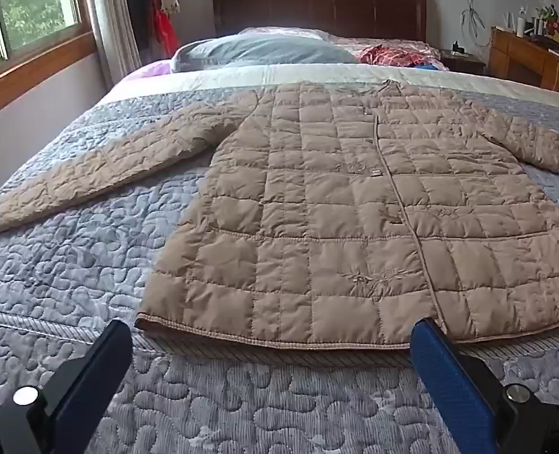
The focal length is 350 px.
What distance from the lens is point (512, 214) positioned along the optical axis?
0.345 m

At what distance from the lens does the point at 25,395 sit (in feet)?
0.195

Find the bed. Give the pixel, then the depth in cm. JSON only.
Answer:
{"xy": [215, 431], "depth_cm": 21.6}

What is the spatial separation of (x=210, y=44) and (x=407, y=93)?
850 millimetres

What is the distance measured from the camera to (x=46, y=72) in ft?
4.283

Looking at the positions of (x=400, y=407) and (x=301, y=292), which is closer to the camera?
(x=400, y=407)

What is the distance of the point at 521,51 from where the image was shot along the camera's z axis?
6.574 ft

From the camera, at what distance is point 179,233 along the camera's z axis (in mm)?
337

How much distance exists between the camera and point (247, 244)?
33.0 centimetres

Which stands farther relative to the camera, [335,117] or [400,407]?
[335,117]

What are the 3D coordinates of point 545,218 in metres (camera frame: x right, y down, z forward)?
(0.329, -0.009, 0.336)

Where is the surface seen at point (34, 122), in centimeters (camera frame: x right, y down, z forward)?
(-113.5, -48.5, 126.5)

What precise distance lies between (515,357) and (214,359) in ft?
0.855

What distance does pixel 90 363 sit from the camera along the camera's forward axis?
0.261 feet

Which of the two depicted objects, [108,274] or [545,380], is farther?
[108,274]

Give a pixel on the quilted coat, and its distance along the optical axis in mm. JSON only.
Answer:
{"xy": [355, 221], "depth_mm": 349}

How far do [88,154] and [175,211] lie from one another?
0.831 feet

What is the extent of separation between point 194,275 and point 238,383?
0.102m

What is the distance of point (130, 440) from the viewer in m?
0.208
